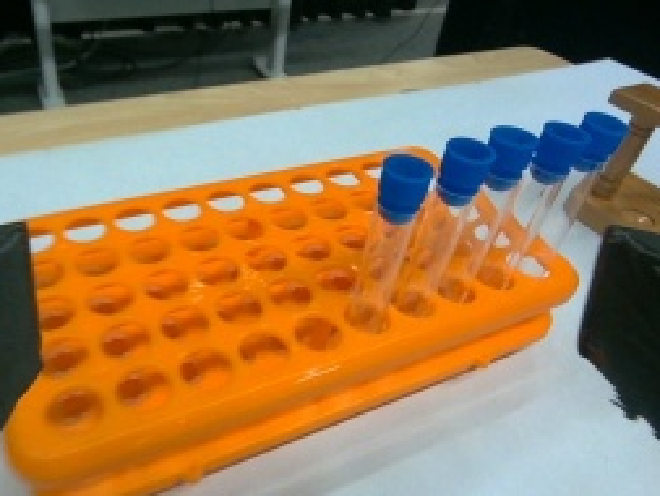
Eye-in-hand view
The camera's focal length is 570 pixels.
Verify: the point at column 87, row 327 has smaller depth from the camera than the point at column 572, row 340.
1) No
2) Yes
Answer:
2
Depth reading at the point at column 256, row 204?
1) 590 mm
2) 271 mm
Answer:
2
Tell me the distance from the viewpoint to the point at column 603, row 460.
1) 486 mm
2) 256 mm
Answer:
2
Does the gap between the lens and the point at column 520, row 351 exceed 500 mm?
1) No
2) Yes
Answer:
1
